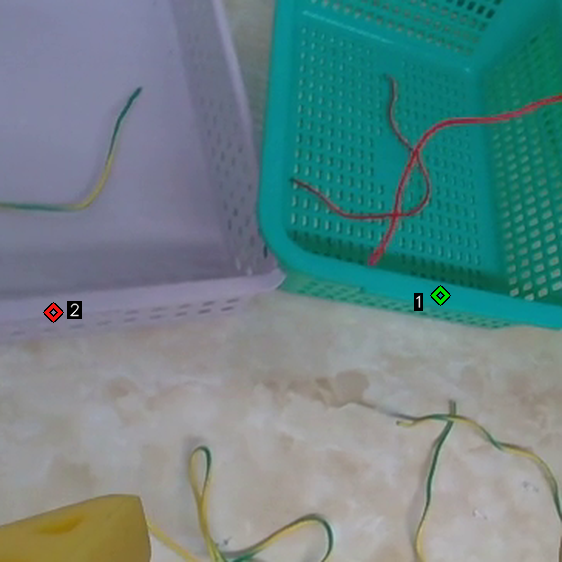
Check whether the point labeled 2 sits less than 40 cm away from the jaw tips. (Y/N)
Y

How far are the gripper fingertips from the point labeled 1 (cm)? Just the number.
26.9

